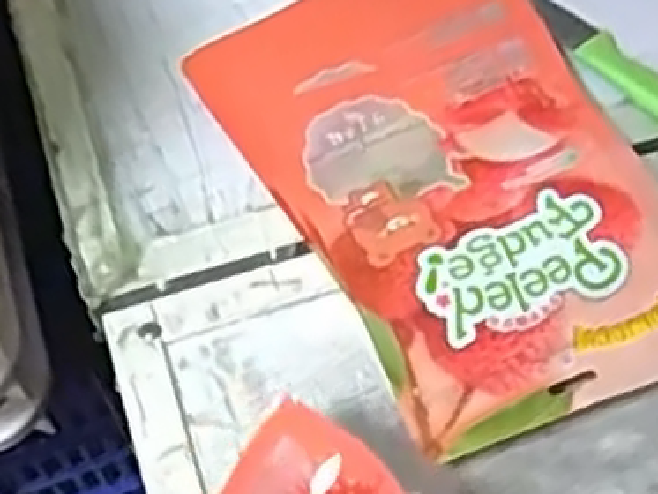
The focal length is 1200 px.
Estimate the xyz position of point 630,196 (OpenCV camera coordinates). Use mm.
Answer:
(146, -24, 580)

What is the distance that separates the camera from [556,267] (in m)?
0.562

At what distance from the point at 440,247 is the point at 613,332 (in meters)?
0.091

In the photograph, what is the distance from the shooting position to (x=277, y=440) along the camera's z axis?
50.5 cm

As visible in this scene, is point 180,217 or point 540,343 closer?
point 540,343

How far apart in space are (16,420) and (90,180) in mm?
209

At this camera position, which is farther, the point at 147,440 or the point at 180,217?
the point at 180,217

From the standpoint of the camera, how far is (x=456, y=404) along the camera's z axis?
54.0 cm

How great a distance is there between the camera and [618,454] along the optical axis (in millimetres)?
549

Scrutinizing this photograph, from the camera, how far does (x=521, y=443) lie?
552 millimetres

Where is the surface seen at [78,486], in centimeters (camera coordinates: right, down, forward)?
(-21.3, 20.4, 102.1)

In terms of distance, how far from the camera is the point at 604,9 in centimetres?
68.0

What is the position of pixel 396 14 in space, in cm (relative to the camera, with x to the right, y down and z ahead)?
(3.7, -12.5, 66.6)

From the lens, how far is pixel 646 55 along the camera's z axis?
2.174 feet

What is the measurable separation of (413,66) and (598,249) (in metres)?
0.151

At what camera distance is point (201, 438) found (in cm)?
56.7

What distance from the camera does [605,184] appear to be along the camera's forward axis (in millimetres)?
584

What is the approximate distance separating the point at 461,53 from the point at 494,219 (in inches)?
4.36

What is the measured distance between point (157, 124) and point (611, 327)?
26.4 centimetres

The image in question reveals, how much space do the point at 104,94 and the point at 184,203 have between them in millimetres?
75
